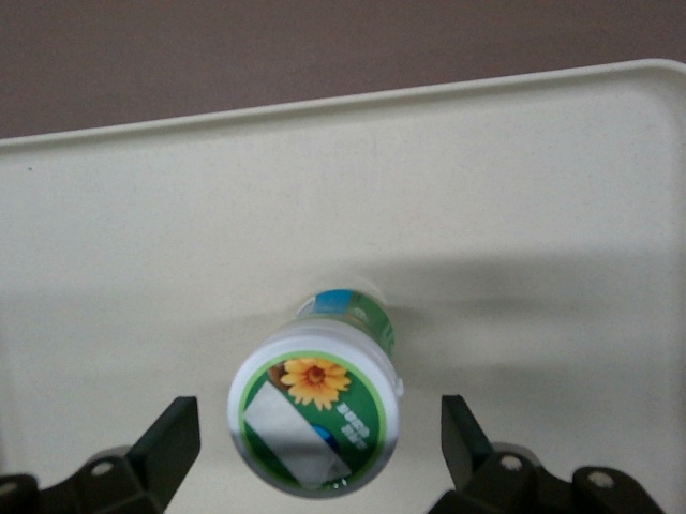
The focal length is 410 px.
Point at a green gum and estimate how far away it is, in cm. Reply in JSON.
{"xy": [318, 416], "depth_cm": 12.8}
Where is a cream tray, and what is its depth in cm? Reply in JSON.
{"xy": [537, 214], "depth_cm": 19.4}
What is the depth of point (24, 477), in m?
0.094
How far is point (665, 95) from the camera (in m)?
0.182
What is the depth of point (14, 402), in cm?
23.3
